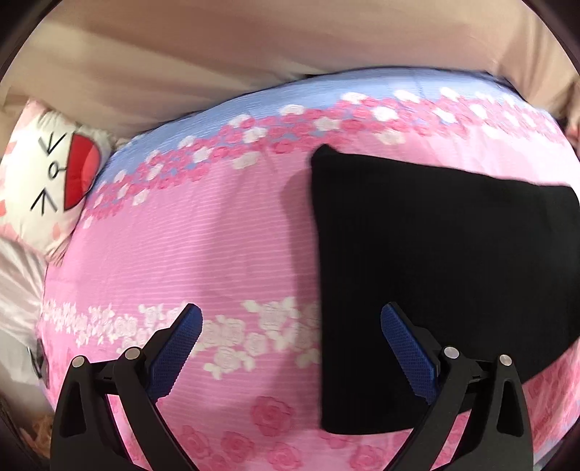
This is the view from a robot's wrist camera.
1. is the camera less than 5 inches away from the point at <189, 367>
no
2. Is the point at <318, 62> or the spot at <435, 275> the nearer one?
spot at <435, 275>
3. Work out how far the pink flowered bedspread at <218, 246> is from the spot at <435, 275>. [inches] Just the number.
8.2
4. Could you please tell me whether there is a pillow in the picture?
Yes, there is a pillow at the left side of the picture.
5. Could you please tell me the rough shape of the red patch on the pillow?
Roughly round
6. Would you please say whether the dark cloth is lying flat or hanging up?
Lying flat
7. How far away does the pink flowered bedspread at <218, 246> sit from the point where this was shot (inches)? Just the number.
9.0
